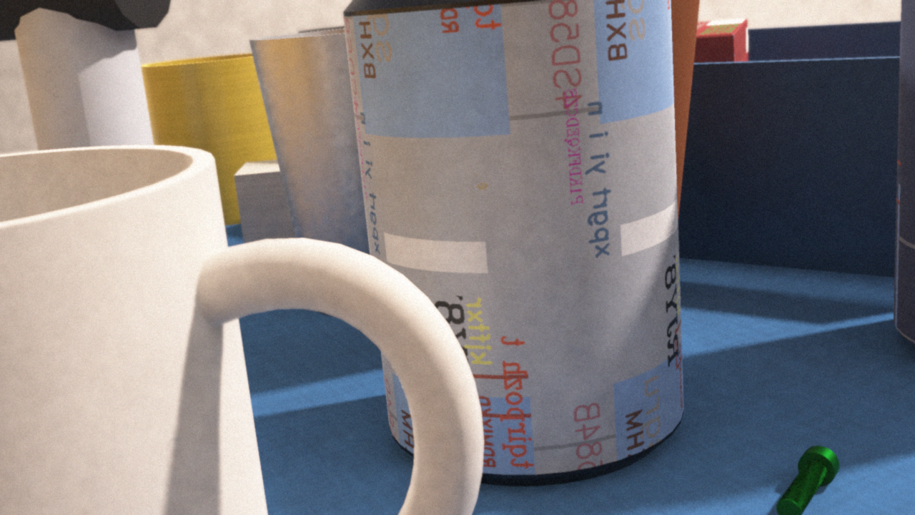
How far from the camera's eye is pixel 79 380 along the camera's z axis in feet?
0.400

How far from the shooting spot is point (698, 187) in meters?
0.383

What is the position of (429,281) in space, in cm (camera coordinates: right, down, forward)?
(-0.6, 0.5, 21.6)

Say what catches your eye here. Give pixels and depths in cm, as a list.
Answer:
- bolt (808, 479): 20.5 cm

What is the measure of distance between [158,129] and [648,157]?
0.376 m

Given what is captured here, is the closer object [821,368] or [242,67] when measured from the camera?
[821,368]

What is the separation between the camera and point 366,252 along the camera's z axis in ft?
1.141

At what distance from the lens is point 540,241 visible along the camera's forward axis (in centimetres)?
20.7

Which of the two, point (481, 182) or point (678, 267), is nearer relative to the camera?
point (481, 182)

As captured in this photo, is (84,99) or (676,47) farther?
(84,99)

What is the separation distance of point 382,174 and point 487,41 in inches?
1.55

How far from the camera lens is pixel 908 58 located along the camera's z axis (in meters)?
0.261

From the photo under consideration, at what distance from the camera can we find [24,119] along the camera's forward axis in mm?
3386

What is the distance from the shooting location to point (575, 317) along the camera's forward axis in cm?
21.2

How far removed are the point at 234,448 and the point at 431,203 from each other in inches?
3.10

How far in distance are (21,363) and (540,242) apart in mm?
113

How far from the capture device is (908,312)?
273mm

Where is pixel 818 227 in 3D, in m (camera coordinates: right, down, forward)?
(0.129, -0.011, 0.360)
